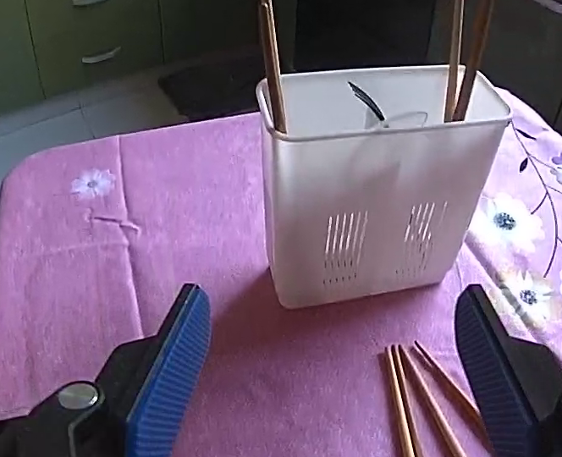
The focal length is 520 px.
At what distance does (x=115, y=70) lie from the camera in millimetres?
1796

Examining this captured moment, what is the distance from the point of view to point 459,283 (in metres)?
0.392

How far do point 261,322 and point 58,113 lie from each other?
5.599 ft

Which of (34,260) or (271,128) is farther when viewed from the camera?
(34,260)

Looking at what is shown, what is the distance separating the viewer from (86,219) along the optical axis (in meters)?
0.436

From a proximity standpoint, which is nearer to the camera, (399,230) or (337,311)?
(399,230)

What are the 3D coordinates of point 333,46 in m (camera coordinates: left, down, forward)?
(-0.163, -0.584, 1.595)

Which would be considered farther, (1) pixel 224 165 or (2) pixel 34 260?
(1) pixel 224 165

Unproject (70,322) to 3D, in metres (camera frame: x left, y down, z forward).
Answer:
(0.157, 0.072, 0.364)

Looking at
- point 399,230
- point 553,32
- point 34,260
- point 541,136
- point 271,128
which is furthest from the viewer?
point 553,32

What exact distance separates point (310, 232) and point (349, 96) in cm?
8.7

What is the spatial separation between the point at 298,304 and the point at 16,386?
214 mm

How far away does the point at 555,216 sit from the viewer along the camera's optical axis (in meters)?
0.443

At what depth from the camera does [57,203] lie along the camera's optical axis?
17.70 inches

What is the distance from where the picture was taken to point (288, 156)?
0.268 m

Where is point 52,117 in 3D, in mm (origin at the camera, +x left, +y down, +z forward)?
(858, -389, 1773)

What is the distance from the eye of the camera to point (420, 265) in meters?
0.367

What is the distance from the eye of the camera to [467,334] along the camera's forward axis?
0.110 meters

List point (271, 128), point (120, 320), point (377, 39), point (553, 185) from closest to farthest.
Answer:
point (271, 128)
point (120, 320)
point (553, 185)
point (377, 39)

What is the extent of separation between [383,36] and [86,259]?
3.935 ft

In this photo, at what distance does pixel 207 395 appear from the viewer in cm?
32.9

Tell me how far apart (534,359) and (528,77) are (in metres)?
1.085

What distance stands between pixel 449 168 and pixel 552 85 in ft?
2.750
